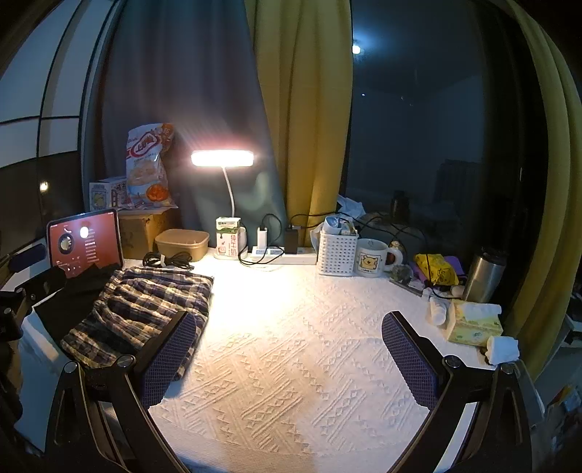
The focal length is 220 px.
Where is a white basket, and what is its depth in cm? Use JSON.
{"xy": [336, 255], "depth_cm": 56.5}
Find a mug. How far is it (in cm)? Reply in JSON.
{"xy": [370, 251], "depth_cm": 55.8}
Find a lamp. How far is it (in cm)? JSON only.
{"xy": [209, 158], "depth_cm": 49.1}
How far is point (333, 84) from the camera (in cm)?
42.3
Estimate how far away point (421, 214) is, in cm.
68.2
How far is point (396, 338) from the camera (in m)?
0.085
